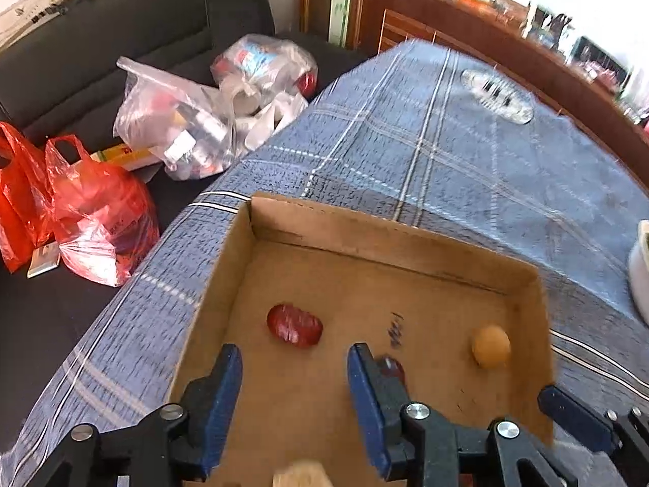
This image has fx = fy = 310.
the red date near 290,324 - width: 1.9cm
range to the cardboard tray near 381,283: 19.1cm
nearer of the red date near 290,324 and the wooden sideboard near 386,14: The red date
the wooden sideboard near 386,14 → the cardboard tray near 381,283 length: 95.0cm
